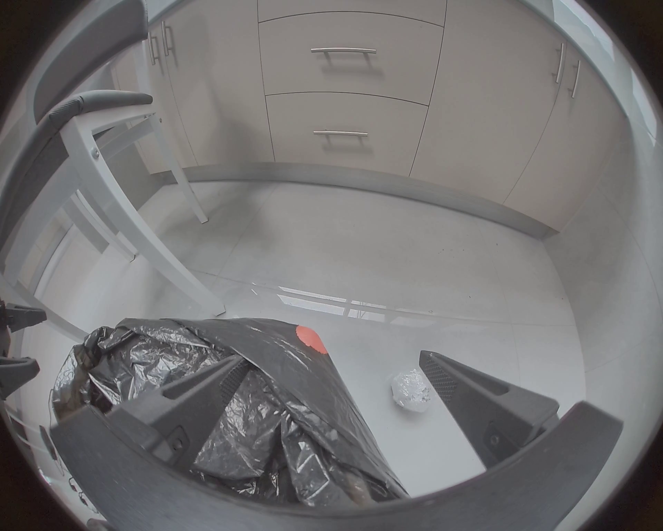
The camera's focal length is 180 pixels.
Q1. Which has the larger depth value, point column 314, row 294 or point column 336, row 241?
A1. My answer is point column 336, row 241.

Q2. Which sits further from the lens, point column 438, row 219 or point column 395, row 271?
A2. It would be point column 438, row 219.

Q3. How far apart are point column 424, row 186 and point column 336, row 241 in real space, point to point? Roughly is fine.
A3. About 39 centimetres, straight-line.

